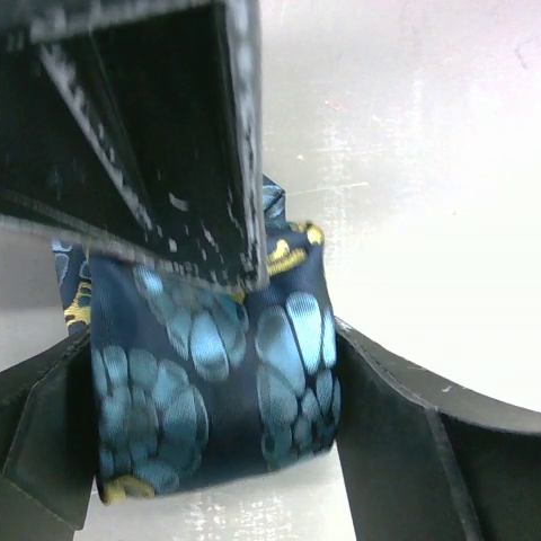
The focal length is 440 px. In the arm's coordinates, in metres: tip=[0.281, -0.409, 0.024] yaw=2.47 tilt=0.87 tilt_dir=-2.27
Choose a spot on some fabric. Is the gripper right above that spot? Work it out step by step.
Fabric: at (216, 386)
Where the gripper would land: (217, 327)
Gap right in the picture ~ 0.000 m
Gap up in the picture ~ -0.008 m
Picture right, in the arm's axes = (cos(yaw), sin(yaw)) = (cos(2.47), sin(2.47)) = (-0.783, 0.622)
Picture up, in the arm's axes = (-sin(yaw), cos(yaw)) = (-0.622, -0.783)
Move = gap right * picture right + gap up * picture up = 0.000 * (-0.783, 0.622) + (-0.008) * (-0.622, -0.783) = (0.005, 0.006) m
Goal = tip + move = (0.281, -0.409) + (0.005, 0.006) = (0.286, -0.403) m
Distance to move = sqrt(0.005**2 + 0.006**2) = 0.008 m
Lined up (within 0.02 m)? 0.008 < 0.02, so yes
